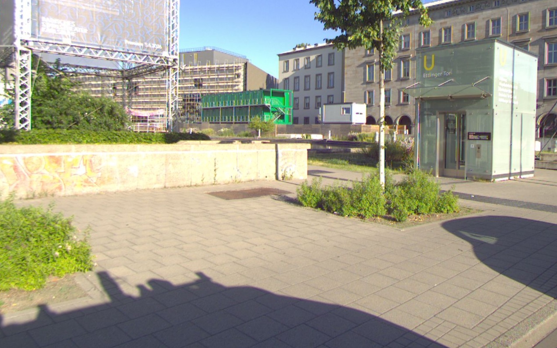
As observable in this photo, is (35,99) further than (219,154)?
Yes

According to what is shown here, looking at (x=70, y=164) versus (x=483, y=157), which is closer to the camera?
(x=70, y=164)

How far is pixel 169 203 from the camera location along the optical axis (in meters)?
7.79

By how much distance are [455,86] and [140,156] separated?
9.39 metres

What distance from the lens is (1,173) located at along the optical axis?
7.79 meters

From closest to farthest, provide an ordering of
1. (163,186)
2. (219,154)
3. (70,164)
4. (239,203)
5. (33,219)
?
(33,219), (239,203), (70,164), (163,186), (219,154)

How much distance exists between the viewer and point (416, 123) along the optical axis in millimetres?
14792

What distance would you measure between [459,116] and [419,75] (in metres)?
1.94

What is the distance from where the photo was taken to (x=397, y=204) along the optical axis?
286 inches

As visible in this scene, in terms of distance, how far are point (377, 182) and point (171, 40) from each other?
40.4ft

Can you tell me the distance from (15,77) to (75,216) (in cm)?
951

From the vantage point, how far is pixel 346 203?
7323mm

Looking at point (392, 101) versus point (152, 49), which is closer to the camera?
point (152, 49)

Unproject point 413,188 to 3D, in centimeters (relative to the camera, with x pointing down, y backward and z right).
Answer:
(26, -765, 239)

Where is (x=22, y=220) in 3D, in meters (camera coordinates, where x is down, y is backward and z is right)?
(0.59, -6.14, -3.42)

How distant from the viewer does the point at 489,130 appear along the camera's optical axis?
12.9 meters

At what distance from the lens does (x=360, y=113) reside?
2460 inches

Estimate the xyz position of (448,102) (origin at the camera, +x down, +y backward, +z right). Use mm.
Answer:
(-2256, -13990, 5606)

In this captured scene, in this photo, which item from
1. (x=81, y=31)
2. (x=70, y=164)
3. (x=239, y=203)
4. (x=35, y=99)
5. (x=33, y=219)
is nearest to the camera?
(x=33, y=219)

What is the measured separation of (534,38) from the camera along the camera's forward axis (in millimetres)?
51624

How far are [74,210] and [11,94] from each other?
10.9 metres

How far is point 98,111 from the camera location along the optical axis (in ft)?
52.0

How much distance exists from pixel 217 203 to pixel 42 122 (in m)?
10.6
